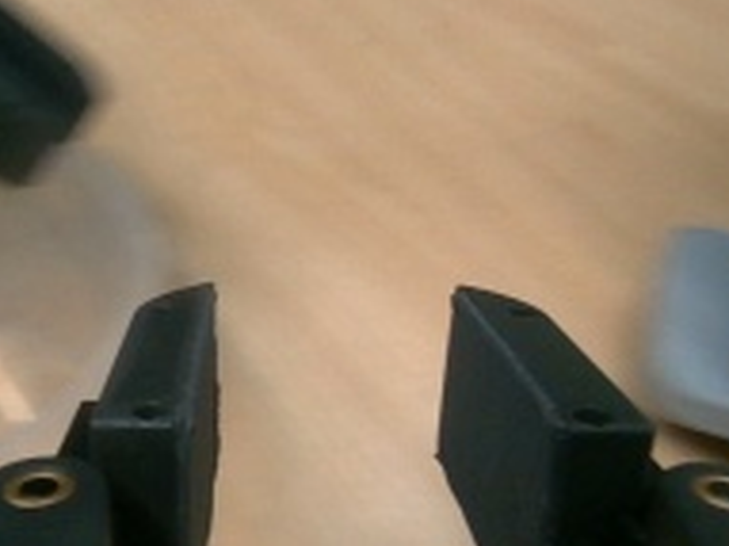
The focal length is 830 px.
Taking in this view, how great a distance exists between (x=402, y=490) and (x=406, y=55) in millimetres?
222

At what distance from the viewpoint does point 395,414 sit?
23.7 centimetres

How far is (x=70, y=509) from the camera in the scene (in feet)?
0.21

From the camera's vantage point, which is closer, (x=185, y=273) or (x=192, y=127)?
(x=185, y=273)

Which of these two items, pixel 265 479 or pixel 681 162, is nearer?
pixel 265 479

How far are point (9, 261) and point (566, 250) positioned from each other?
0.625 ft

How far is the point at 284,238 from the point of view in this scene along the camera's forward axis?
28.8 centimetres

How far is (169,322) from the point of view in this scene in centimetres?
9.3

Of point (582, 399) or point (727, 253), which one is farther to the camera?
point (727, 253)

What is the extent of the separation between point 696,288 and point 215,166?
6.80 inches

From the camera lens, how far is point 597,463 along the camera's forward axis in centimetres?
7.7

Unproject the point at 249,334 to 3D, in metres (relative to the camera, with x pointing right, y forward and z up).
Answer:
(-0.036, 0.257, -0.019)

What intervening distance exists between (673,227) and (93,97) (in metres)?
0.20

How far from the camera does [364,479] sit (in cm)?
22.1

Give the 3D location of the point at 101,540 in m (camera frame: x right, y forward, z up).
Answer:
(-0.020, 0.060, -0.020)

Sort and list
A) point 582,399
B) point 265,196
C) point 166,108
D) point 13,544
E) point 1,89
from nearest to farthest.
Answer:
point 13,544
point 582,399
point 1,89
point 265,196
point 166,108

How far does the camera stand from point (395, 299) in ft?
0.88

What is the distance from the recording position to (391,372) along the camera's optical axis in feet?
0.82

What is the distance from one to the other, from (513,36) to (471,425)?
0.32 m

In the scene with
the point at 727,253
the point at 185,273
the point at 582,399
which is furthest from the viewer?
the point at 185,273

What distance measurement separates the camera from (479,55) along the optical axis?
380 mm

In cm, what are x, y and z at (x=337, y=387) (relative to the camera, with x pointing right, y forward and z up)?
(-0.8, 24.3, -3.4)

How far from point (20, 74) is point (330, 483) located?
0.13 metres
